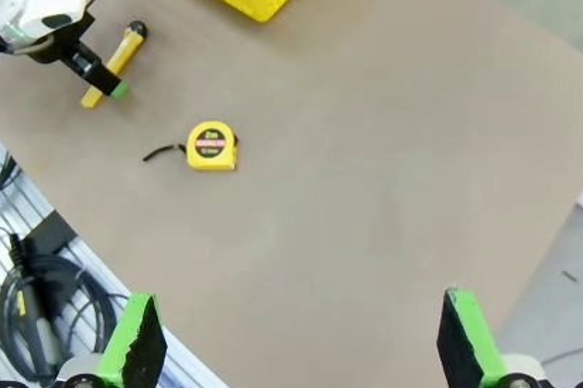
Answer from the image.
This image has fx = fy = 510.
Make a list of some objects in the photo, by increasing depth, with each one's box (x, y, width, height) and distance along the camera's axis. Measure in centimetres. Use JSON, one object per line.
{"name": "yellow tape measure", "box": [143, 121, 94, 50], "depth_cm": 61.1}
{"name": "black object", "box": [10, 234, 52, 148], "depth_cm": 67.5}
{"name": "black object", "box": [24, 210, 54, 44], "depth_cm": 77.1}

